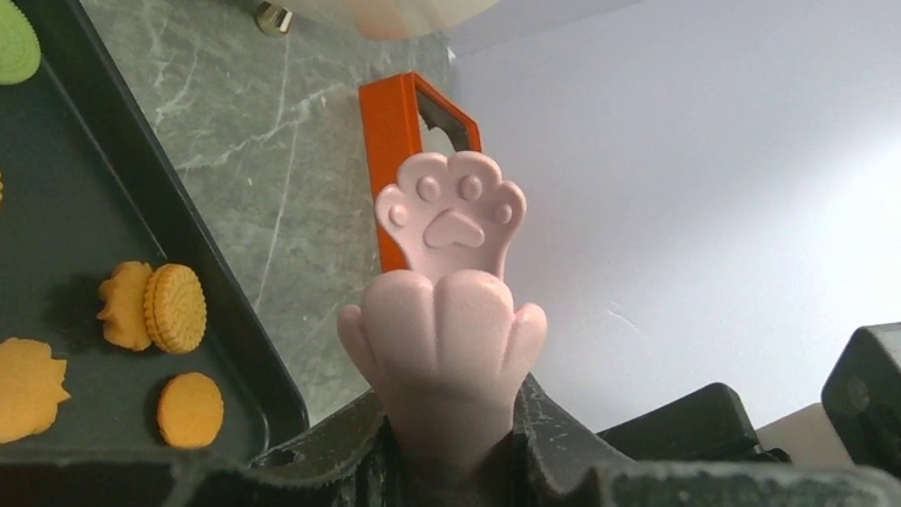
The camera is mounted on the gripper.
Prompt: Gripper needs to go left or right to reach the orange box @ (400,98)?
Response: Left.

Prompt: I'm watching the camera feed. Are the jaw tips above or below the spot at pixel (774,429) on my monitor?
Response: Above.

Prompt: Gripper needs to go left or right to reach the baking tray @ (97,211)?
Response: Left.

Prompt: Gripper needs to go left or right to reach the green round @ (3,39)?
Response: Left.

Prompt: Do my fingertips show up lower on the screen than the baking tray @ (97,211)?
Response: Yes.

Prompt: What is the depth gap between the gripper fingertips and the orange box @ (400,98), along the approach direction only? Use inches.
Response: 15.8 in.

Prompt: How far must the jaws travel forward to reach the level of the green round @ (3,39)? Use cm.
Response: 15.1 cm.

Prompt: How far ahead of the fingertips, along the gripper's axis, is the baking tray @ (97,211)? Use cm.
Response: 12.1 cm.

